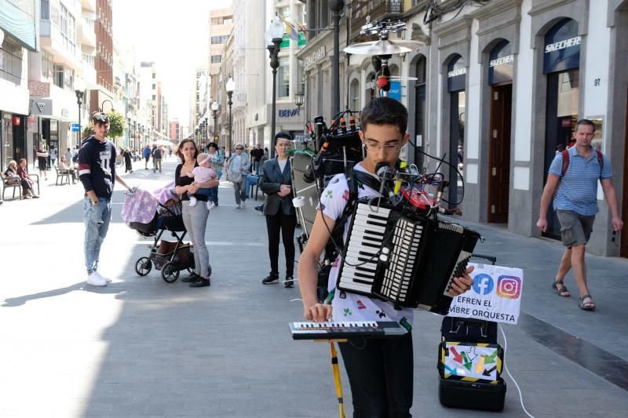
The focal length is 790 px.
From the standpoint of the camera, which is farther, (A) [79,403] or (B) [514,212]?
(B) [514,212]

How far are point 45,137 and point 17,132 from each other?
34.9 ft

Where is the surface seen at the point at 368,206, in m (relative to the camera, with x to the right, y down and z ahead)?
(0.20, -0.01, 2.98)

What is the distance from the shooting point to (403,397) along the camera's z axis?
3.28 m

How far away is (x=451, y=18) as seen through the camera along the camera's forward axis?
62.0 ft

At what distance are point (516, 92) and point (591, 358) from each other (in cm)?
1008

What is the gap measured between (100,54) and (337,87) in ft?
225

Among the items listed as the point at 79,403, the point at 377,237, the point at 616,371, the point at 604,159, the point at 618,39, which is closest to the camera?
the point at 377,237

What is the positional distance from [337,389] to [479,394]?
77.9 inches

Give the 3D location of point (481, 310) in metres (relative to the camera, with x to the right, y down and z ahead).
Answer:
(1.11, 0.67, 5.25)

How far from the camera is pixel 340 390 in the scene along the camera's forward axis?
3357mm

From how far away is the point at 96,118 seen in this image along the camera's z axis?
9.26 meters

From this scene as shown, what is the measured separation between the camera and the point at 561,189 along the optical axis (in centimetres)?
845

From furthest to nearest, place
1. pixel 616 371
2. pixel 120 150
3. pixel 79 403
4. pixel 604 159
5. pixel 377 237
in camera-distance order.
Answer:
pixel 120 150 > pixel 604 159 > pixel 616 371 > pixel 79 403 > pixel 377 237

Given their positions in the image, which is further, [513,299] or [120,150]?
[120,150]

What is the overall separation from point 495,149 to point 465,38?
2.74 meters

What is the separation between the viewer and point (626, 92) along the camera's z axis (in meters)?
11.8

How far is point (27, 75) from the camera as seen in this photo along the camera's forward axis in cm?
4594

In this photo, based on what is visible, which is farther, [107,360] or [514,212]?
[514,212]

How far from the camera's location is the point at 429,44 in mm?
20531

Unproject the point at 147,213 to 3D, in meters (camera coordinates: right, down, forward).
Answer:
(-2.02, 0.06, 9.67)

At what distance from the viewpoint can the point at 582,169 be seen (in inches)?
326

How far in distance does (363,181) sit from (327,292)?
828mm
